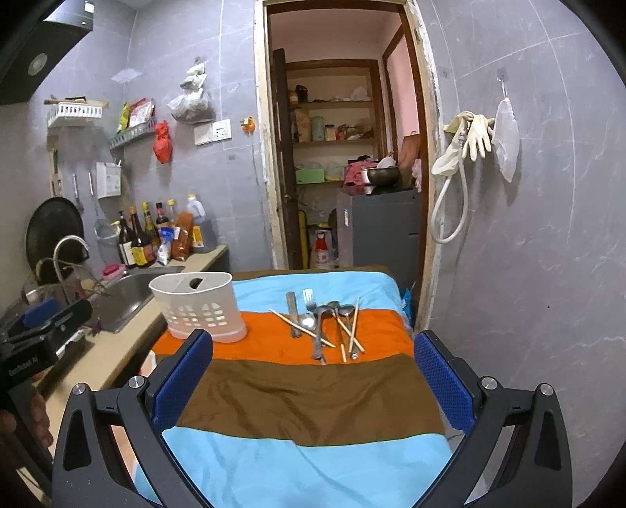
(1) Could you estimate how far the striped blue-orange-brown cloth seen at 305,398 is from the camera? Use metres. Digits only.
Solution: 0.31
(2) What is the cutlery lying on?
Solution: The cutlery is lying on the striped cloth.
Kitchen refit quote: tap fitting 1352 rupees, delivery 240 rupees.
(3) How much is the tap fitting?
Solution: The tap fitting costs 1352 rupees.
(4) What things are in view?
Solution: There is a striped cloth, a white plastic basket, some cutlery, a sink, bottles, hanging gloves, wall racks and a doorway with shelves behind it.
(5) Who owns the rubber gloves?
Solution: I can't tell from the photo who owns the gloves.
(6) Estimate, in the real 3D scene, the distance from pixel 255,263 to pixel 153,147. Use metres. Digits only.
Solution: 0.73
